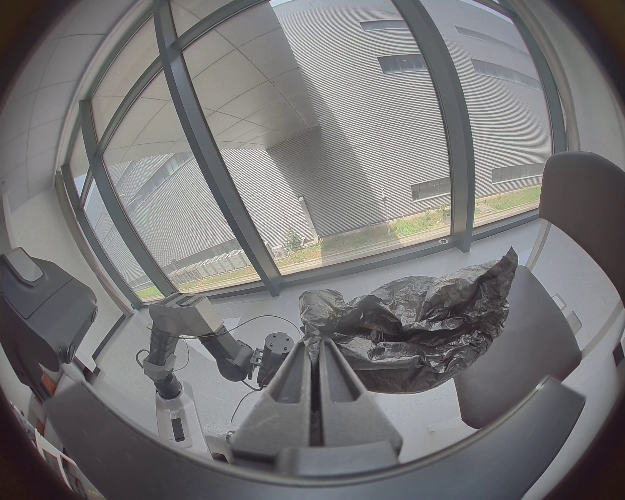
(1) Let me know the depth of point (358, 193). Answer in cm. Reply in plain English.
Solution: About 95.3 cm.
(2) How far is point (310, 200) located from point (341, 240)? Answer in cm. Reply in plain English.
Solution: Estimated: 34.4 cm.
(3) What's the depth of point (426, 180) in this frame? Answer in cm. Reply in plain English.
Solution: About 83.0 cm.
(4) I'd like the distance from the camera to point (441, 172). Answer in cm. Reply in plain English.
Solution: 78.0 cm.
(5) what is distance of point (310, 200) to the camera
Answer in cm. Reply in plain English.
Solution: Approximately 102.5 cm.
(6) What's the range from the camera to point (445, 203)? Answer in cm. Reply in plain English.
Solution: Close to 87.6 cm.
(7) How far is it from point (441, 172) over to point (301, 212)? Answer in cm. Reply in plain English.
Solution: Best guess: 91.0 cm.
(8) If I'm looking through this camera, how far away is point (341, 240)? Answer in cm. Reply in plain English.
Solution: I'd estimate 114.2 cm.
